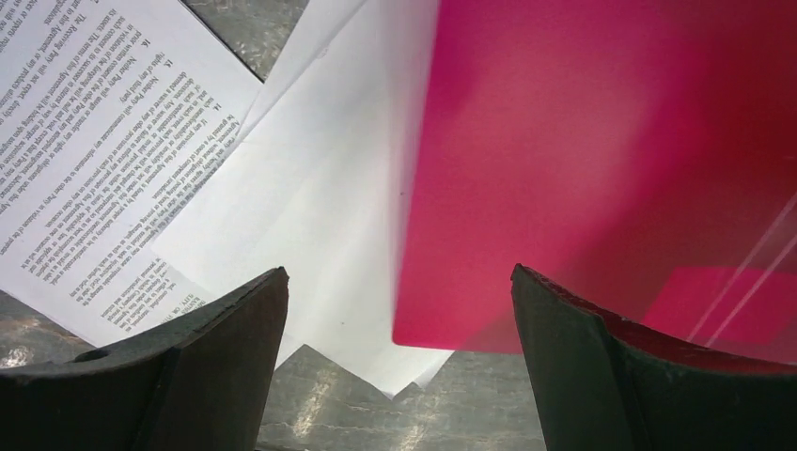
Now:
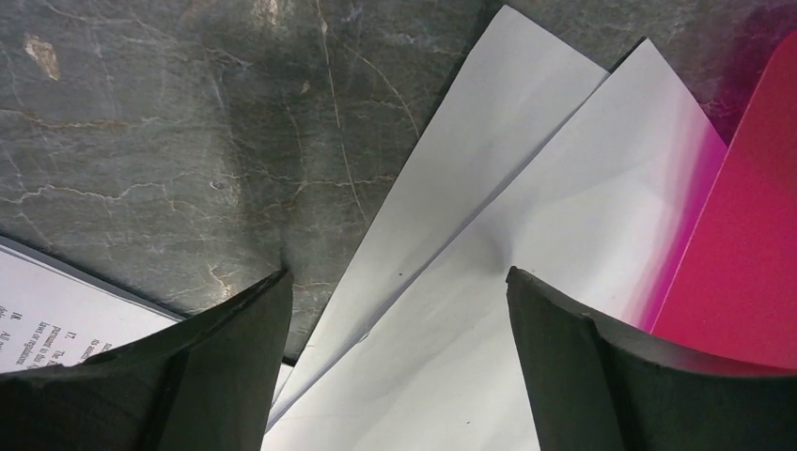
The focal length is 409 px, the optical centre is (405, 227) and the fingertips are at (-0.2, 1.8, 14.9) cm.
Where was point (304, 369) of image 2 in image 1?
[270, 90]
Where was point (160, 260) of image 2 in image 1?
out of view
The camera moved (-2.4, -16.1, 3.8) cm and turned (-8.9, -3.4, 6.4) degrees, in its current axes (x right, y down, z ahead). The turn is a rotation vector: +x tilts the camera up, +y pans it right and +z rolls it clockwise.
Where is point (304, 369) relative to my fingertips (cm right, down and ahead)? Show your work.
Same point in image 1: (270, 90)
Lens distortion: small
With the camera's turn undone = (270, 90) rotated by (8.9, 3.4, -6.4) degrees = (270, 34)
Disparity in y = 34 - 369 = -335 px
Pixels from centre = 34 - 227 = -193 px
Depth = (focal length · move down - pixels from centre · move ahead) / disparity = (409 · (-16.1) - (-193) · 3.8) / (-335) = (-6584.9 - (-733.4)) / (-335) = -5851.5 / (-335) = 17.5 cm
Right of the camera = (x - centre x) · depth / focal length = (304 - 405) · 17.5 / 409 = -4.3 cm
Down from the camera = (y - centre y) · depth / focal length = (369 - 227) · 17.5 / 409 = 6.1 cm
Offset = (right, down, depth) - fingertips = (-4.3, 6.1, 17.5) - (-0.2, 1.8, 14.9) = (-4.1, 4.3, 2.6) cm
Between the fingers? no
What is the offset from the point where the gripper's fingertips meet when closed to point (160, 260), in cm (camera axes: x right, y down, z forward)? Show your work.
Same point in image 1: out of view, so can't triangulate
Depth by eye ≈ 13.8 cm
Right of the camera = (x - centre x) · depth / focal length = (160 - 405) · 13.8 / 409 = -8.3 cm
Down from the camera = (y - centre y) · depth / focal length = (260 - 227) · 13.8 / 409 = 1.1 cm
Offset = (right, down, depth) - fingertips = (-8.3, 1.1, 13.8) - (-0.2, 1.8, 14.9) = (-8.1, -0.7, -1.1) cm
Between the fingers? no
